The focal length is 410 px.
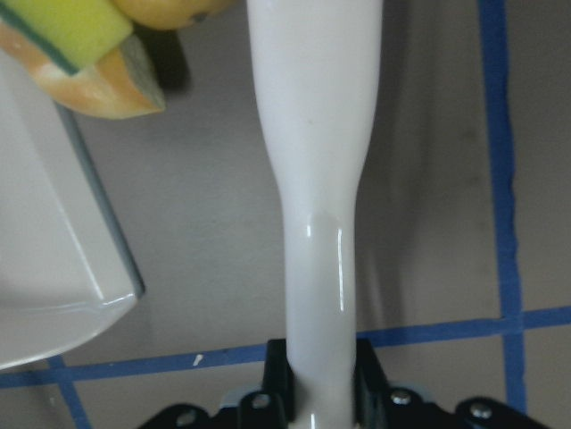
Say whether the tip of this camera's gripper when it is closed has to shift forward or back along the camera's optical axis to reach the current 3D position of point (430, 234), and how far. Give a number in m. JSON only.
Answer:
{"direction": "forward", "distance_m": 0.024}

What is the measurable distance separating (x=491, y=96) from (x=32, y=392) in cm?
28.3

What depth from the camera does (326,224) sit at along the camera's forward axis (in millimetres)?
129

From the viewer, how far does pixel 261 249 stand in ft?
0.639

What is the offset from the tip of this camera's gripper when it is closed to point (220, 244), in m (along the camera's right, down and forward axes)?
(-0.043, -0.044, 0.035)

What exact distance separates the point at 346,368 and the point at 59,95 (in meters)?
0.138

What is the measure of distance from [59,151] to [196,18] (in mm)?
87

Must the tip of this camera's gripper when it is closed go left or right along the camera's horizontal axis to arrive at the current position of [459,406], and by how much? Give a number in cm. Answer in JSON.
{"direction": "right", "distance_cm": 3.4}

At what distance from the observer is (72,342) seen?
212mm

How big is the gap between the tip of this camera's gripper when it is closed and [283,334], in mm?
50

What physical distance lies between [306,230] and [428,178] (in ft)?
0.244

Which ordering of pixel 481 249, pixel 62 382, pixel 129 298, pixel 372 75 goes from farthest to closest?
pixel 62 382
pixel 129 298
pixel 481 249
pixel 372 75

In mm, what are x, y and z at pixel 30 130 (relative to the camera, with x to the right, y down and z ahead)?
(-114, -38, 184)

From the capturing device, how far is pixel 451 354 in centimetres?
20.2

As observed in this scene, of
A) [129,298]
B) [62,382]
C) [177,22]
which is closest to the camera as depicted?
[177,22]

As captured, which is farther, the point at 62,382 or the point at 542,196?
the point at 62,382

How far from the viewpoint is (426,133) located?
0.559 ft

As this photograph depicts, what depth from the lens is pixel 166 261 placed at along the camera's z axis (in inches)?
7.94

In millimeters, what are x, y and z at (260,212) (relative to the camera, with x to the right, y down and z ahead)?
(-12, -2, 189)

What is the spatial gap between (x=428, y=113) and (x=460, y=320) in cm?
9.8

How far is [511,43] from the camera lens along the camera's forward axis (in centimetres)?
15.7

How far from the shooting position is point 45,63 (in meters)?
0.143

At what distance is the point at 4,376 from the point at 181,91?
197 millimetres

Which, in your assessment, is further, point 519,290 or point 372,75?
point 519,290

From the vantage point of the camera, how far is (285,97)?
12.7cm

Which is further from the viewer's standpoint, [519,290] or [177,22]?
[519,290]

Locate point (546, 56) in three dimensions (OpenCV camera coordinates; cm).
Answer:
(9.9, -6.1, 15.7)
